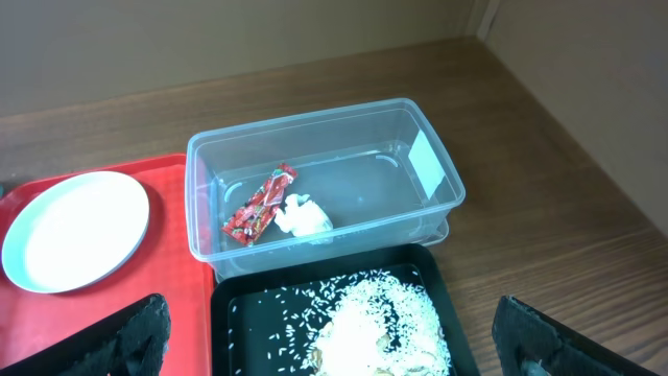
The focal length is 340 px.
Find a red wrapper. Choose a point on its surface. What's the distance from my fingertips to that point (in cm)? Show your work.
Where the fingertips would meet: at (330, 311), depth ≈ 9.5 cm
Red wrapper: at (244, 228), depth ≈ 45.5 cm
Ahead = object depth - fingertip depth = 45.5 - 9.5 = 36.0 cm
Right of the fingertips ≈ -11.5 cm
Down from the fingertips ≈ 2.1 cm
Straight-line distance = √(ahead² + right² + down²) = √(36.0² + (-11.5)² + 2.1²) = 37.9 cm
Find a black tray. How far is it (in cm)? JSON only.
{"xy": [244, 327], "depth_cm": 40.0}
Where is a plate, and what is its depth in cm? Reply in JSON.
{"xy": [77, 230], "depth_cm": 47.0}
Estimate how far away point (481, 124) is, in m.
0.60
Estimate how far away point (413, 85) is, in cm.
65.3
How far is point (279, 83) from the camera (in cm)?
65.5
